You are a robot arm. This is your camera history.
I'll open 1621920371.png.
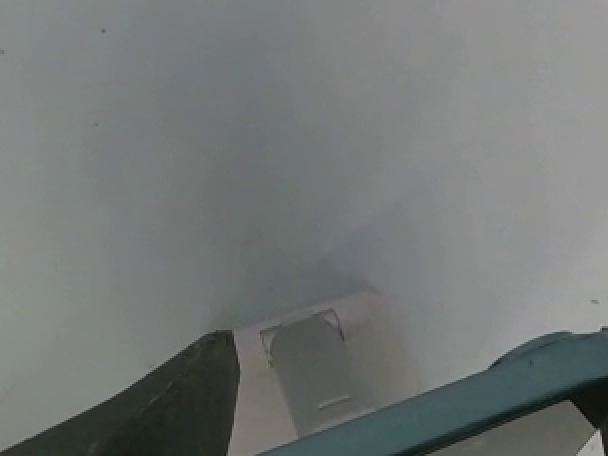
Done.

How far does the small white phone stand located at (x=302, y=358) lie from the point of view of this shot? 9.9 inches
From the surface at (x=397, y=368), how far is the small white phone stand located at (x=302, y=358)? 1.6 inches
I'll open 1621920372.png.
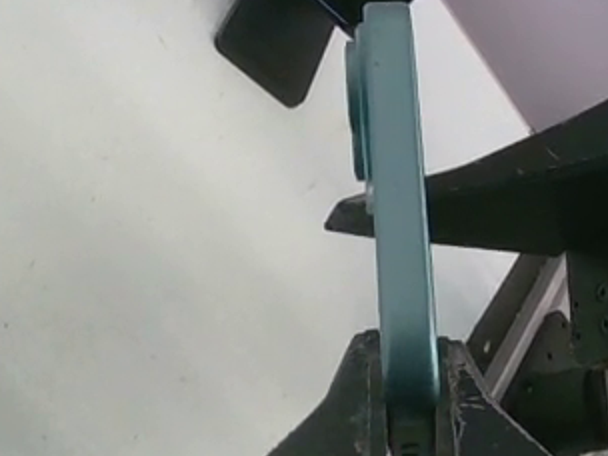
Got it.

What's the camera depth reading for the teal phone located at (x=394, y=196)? 4.7 inches
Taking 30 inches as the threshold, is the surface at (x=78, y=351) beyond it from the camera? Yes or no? no
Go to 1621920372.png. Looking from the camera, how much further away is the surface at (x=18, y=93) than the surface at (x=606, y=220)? 8.0 inches
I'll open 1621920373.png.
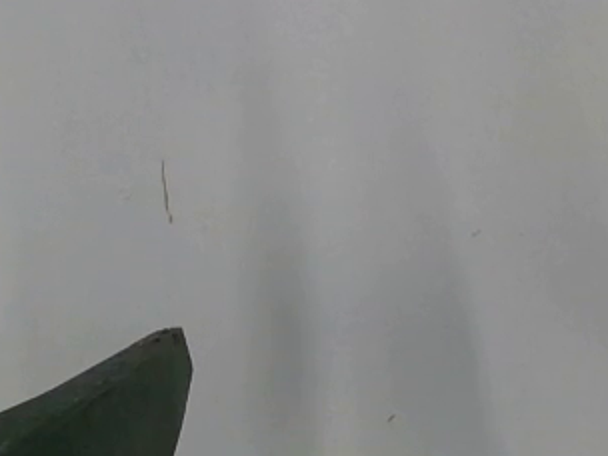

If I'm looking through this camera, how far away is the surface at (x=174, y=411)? 5.8 inches
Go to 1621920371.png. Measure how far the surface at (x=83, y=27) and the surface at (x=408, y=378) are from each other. 6.2 inches
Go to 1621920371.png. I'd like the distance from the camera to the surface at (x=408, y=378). 10.7 inches
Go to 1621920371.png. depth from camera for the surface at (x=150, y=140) 10.4 inches
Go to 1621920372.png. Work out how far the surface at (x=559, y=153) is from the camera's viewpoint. 7.7 inches
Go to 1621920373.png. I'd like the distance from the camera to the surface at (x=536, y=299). 10.2 inches
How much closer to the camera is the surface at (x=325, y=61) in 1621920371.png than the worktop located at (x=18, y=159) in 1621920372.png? 5.5 inches
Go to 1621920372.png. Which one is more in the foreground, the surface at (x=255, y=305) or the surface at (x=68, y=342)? the surface at (x=68, y=342)
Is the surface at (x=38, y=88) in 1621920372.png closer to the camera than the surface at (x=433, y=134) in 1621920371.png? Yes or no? no
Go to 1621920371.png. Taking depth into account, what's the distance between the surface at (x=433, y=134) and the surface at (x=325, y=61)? 1.8 inches
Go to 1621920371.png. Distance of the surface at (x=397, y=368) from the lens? 10.7 inches
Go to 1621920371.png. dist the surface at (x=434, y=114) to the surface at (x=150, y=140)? 3.8 inches
